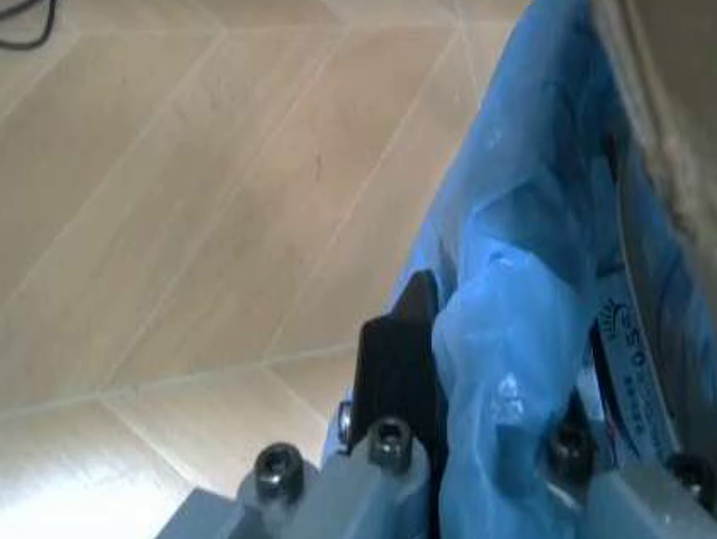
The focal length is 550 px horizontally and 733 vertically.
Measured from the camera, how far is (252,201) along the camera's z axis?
0.751 metres

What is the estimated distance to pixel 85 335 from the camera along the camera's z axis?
66.1 cm

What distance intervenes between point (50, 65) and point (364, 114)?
41.5 cm

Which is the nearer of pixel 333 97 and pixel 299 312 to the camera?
pixel 299 312

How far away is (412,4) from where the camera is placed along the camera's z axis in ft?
2.962

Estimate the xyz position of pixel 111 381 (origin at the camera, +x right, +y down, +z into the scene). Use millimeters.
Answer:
(-286, 98, 652)

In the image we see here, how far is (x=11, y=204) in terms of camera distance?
2.248 ft

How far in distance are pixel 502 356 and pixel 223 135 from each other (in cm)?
71.9

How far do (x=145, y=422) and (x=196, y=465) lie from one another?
0.226 feet

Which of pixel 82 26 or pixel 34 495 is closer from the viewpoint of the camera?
pixel 34 495

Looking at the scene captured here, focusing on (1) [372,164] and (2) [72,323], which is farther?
(1) [372,164]

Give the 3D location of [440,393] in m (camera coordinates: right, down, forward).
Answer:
(0.016, 0.018, 0.106)

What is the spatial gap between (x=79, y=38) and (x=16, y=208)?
196mm

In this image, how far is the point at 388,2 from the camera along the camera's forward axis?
89.4 cm

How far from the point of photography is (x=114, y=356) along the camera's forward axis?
0.661 metres

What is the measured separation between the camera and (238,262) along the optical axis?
72.5 centimetres

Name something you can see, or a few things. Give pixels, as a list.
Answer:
- blue bag [520,323]

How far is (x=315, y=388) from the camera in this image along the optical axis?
0.700m
